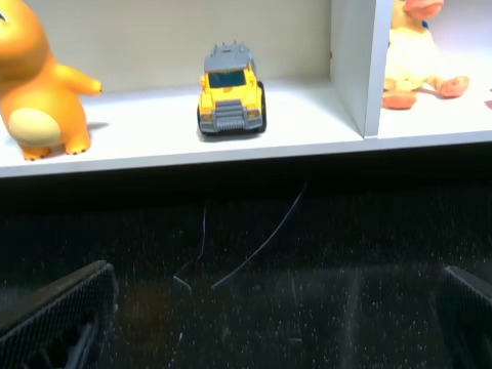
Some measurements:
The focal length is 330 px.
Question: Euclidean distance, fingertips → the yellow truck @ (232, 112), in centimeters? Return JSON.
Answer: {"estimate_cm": 23.3}

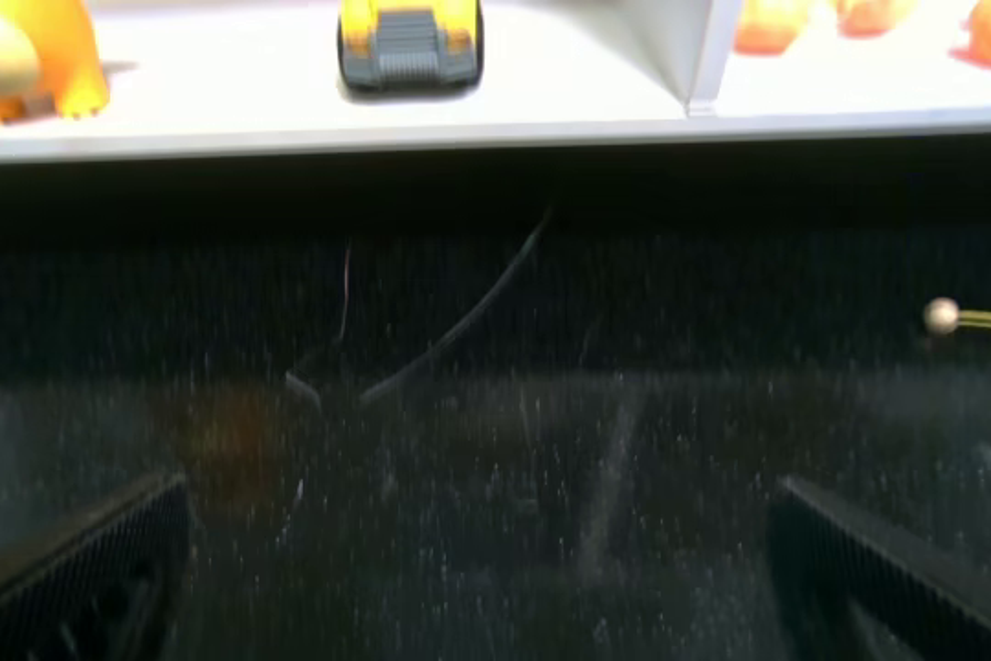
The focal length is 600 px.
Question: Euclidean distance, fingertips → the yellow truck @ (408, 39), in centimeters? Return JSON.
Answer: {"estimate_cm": 22.4}

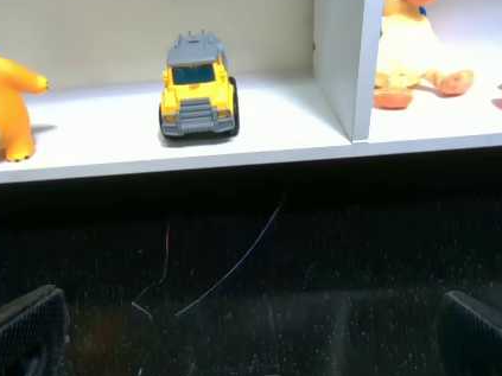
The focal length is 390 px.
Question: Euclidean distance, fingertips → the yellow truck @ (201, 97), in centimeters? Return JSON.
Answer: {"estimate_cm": 23.7}

